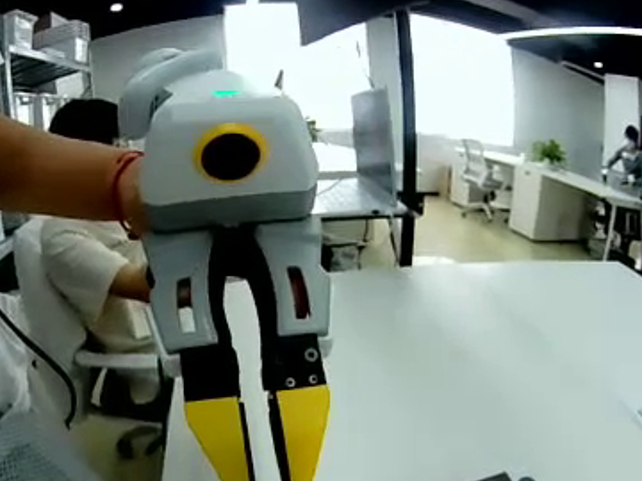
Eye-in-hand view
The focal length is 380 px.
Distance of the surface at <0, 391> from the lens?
The surface at <0, 391> appears at a camera distance of 16.6 cm.
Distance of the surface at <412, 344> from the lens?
The surface at <412, 344> appears at a camera distance of 50.1 cm.
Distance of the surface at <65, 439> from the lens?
The surface at <65, 439> appears at a camera distance of 21.9 cm.
